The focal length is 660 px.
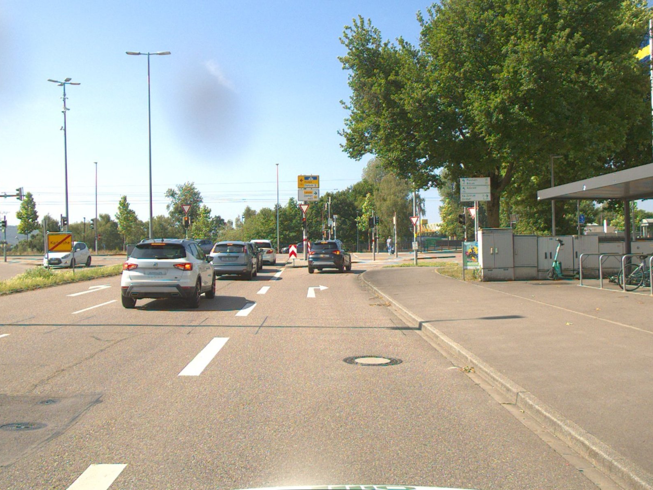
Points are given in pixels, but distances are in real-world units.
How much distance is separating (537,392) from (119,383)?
174 inches

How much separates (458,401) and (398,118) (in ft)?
58.7

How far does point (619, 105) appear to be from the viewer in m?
21.6

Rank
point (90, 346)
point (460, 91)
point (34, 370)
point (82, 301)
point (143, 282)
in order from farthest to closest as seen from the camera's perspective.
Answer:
point (460, 91)
point (82, 301)
point (143, 282)
point (90, 346)
point (34, 370)

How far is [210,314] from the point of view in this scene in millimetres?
14094

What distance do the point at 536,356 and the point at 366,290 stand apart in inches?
501

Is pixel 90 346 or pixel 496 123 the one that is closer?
pixel 90 346

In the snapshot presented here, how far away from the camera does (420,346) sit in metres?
9.82

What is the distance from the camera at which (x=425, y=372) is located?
309 inches

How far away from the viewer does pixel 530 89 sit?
20.1 metres

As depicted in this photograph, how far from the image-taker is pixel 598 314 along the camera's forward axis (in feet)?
38.7

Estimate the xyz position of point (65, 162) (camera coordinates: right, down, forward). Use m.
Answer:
(-21.86, -6.59, 55.28)

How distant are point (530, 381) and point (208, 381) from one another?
3.49 meters

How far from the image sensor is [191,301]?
48.8 feet

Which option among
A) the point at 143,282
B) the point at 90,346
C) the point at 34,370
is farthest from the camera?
the point at 143,282

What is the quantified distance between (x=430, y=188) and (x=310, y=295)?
13855 mm

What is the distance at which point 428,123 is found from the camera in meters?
24.9

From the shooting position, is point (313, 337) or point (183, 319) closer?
point (313, 337)

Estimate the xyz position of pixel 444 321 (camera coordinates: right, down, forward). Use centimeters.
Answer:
(213, 131, 1195)

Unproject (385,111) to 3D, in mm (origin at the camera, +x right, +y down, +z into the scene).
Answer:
(2089, -4526, 23465)

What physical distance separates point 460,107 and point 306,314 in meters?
11.1

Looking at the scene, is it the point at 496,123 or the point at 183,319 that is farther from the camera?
the point at 496,123

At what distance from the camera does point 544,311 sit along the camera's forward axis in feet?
40.6
